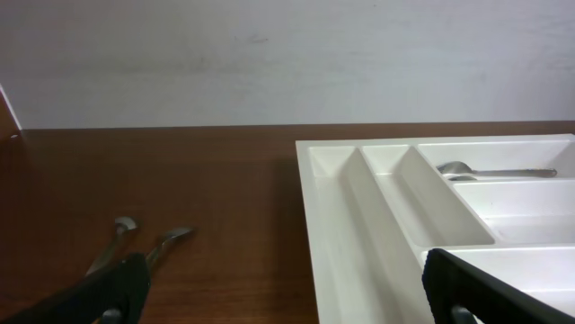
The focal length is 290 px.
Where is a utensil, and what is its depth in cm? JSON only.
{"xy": [127, 224], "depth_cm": 35.3}
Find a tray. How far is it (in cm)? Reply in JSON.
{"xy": [388, 211], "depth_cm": 30.9}
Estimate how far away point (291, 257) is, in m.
0.313
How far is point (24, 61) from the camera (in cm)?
54.8
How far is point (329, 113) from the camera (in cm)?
61.2
